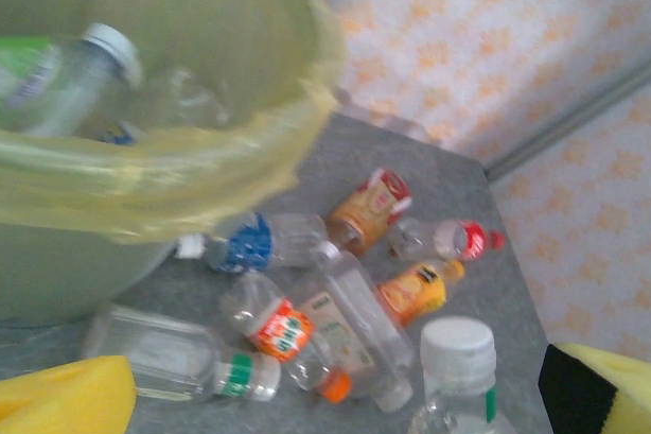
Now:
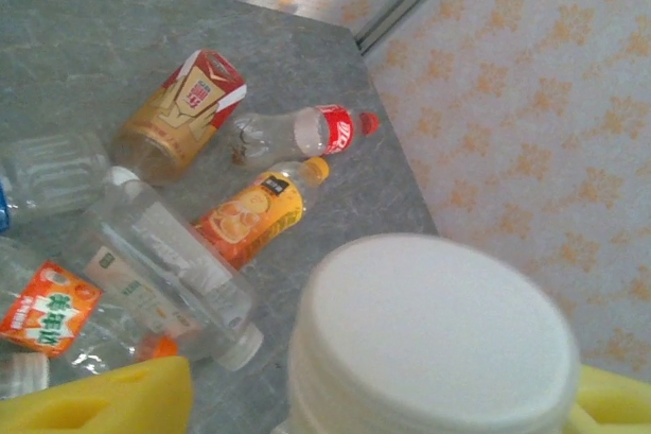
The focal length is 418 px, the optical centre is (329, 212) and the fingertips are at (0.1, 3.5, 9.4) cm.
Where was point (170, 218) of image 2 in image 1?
[363, 282]
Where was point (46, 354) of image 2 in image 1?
[277, 359]
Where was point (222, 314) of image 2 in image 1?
[394, 358]
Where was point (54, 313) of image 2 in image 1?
[290, 330]
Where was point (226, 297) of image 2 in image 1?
[397, 347]
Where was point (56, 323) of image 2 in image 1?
[290, 337]
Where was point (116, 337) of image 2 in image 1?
[319, 358]
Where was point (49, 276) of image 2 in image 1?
[288, 304]
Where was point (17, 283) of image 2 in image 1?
[272, 304]
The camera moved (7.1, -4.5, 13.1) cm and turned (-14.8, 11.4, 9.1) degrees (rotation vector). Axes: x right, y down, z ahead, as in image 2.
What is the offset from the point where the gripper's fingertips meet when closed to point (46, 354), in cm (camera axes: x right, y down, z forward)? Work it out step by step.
In image 1: (277, 359)
Lens distortion: small
With the camera's turn undone = (277, 359) rotated by (14.8, -11.4, -9.1) degrees = (210, 262)
Shift in x = 210 − 46 = 164 px
Pixels from centre = 210 − 329 = -119 px
Depth = (focal length × move right − pixels from centre × move ahead) ÷ shift = (418 × 7.1 − (-119) × 13.1) ÷ 164 = (2967.8 − (-1558.9)) ÷ 164 = 4526.7 ÷ 164 = 27.6 cm
Right of the camera ≈ -19.0 cm
Down from the camera ≈ 9.5 cm
Offset = (right, down, depth) − fingertips = (-19.0, 9.5, 27.6) − (0.1, 3.5, 9.4) = (-19.1, 6.0, 18.2) cm
Would closing now pinch that exact spot? no
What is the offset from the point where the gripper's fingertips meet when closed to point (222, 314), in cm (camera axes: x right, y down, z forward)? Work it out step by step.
In image 1: (394, 358)
Lens distortion: small
With the camera's turn undone = (394, 358) rotated by (14.8, -11.4, -9.1) degrees = (322, 239)
Shift in x = 322 − 222 = 100 px
Pixels from centre = 322 − 329 = -7 px
Depth = (focal length × move right − pixels from centre × move ahead) ÷ shift = (418 × 7.1 − (-7) × 13.1) ÷ 100 = (2967.8 − (-91.7)) ÷ 100 = 3059.5 ÷ 100 = 30.6 cm
Right of the camera = (x − centre x) × depth ÷ focal length = (222 − 329) × 30.6 ÷ 418 = -7.8 cm
Down from the camera = (y − centre y) × depth ÷ focal length = (314 − 212) × 30.6 ÷ 418 = 7.5 cm
Offset = (right, down, depth) − fingertips = (-7.8, 7.5, 30.6) − (0.1, 3.5, 9.4) = (-7.9, 4.0, 21.2) cm
Would closing now pinch that exact spot? no
